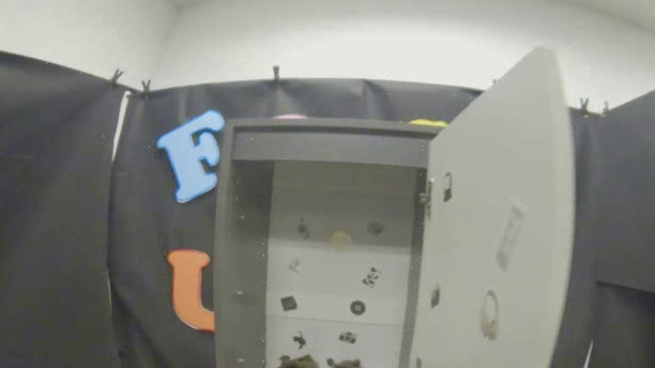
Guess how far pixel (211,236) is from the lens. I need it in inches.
about 42.1 in
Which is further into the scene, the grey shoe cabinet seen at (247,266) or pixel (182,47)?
pixel (182,47)
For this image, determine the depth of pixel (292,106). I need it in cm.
about 116.3 cm
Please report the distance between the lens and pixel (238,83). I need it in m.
about 1.176 m
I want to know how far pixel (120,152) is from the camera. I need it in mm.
about 1133 mm
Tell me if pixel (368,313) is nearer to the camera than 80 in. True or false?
true
